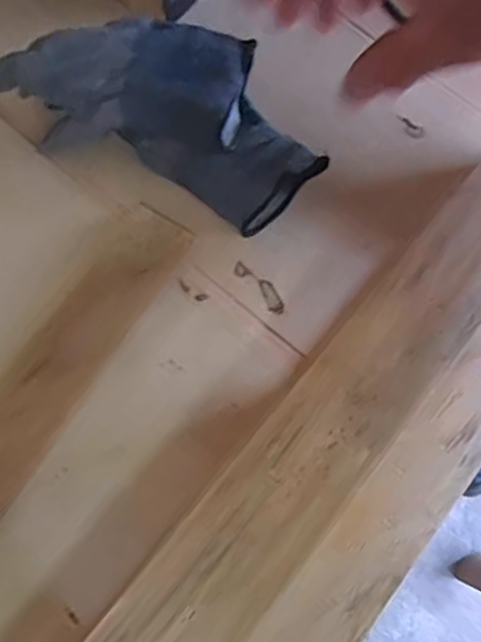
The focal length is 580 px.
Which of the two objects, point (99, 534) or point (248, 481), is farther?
point (99, 534)

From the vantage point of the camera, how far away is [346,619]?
36.2cm

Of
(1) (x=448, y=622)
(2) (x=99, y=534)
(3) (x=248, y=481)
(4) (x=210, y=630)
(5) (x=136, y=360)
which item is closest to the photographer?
(4) (x=210, y=630)

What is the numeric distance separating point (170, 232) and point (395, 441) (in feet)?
0.782

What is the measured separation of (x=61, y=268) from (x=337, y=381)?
0.834 ft

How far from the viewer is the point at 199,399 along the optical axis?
0.434m

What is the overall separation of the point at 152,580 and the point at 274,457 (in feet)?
0.280

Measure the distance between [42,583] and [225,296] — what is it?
0.244 m

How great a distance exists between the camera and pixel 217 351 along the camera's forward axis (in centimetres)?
45.0

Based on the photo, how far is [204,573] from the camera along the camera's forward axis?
28.0cm

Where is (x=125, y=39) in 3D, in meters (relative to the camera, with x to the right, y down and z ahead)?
(-0.087, -0.212, 0.449)

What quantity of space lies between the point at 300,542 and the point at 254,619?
4.2cm

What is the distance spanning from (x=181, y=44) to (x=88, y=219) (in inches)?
6.06

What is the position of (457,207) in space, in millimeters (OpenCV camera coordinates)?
(135, -70, 361)

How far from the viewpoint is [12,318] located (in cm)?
44.9

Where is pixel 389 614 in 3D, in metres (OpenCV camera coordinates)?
(0.238, 0.471, 0.906)

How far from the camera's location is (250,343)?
0.454 meters

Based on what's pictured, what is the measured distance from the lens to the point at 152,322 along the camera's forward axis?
1.489ft

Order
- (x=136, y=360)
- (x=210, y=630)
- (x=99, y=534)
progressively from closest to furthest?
(x=210, y=630) < (x=99, y=534) < (x=136, y=360)

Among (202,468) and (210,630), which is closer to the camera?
(210,630)

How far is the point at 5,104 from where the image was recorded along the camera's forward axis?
20.54 inches

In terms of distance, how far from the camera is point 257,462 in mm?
304
